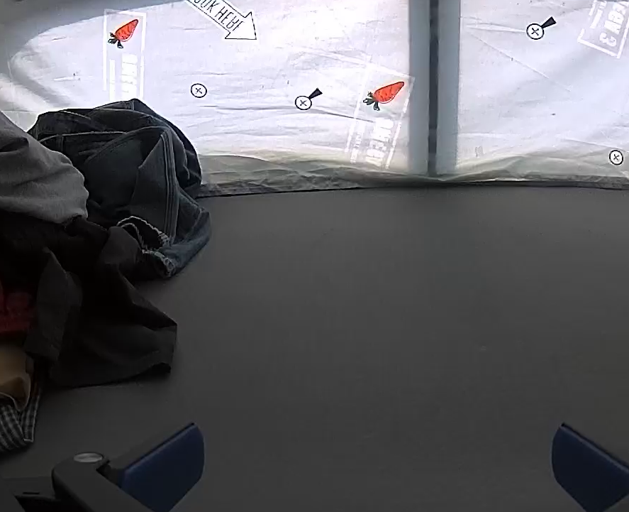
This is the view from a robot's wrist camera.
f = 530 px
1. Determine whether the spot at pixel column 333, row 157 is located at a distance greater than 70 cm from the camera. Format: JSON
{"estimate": true}
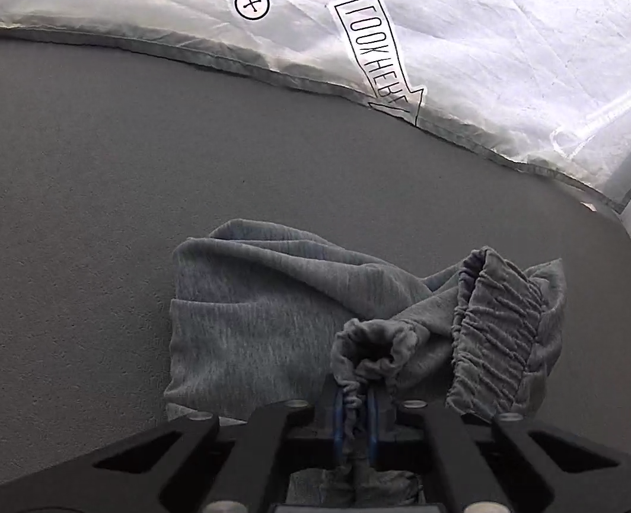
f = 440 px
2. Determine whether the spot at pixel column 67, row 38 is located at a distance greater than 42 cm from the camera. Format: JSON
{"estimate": false}
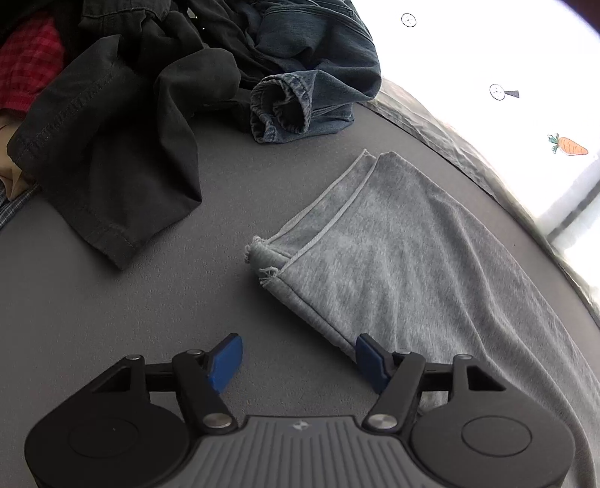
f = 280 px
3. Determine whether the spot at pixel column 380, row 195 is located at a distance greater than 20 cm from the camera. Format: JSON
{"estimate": true}
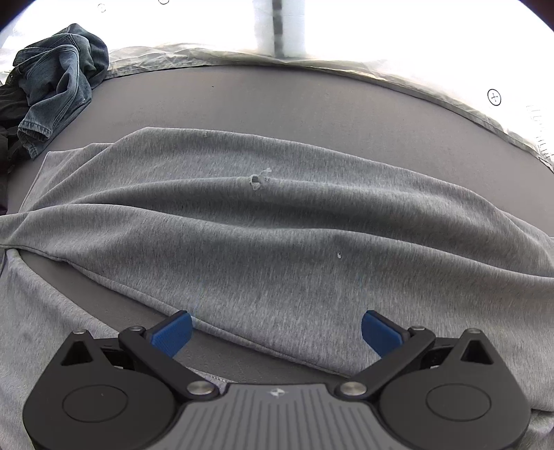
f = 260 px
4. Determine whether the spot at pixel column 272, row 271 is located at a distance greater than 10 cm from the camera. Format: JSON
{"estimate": true}
